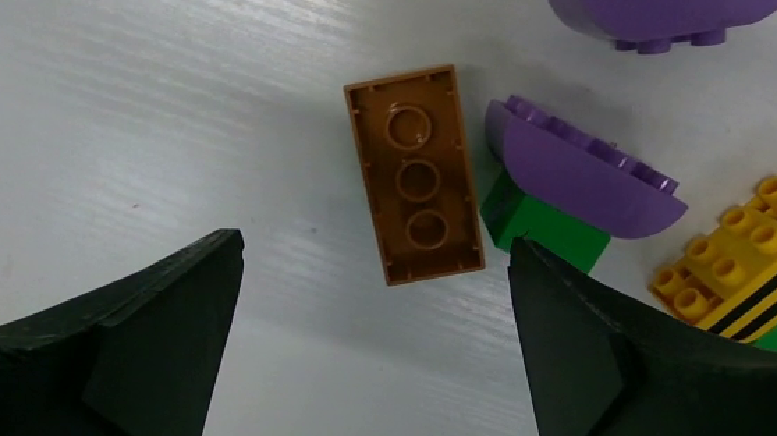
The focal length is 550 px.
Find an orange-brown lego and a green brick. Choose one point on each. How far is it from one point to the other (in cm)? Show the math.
Orange-brown lego: at (408, 114), depth ≈ 15.9 cm
Green brick: at (513, 215), depth ≈ 16.6 cm
Difference across the image ≈ 4.3 cm
Depth difference = 16.6 − 15.9 = 0.7 cm
Total distance = √(difference across the image² + depth difference²) = √(4.3² + 0.7²) = 4.4 cm
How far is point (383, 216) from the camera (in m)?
0.169
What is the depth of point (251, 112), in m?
0.187
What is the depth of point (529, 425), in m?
0.226
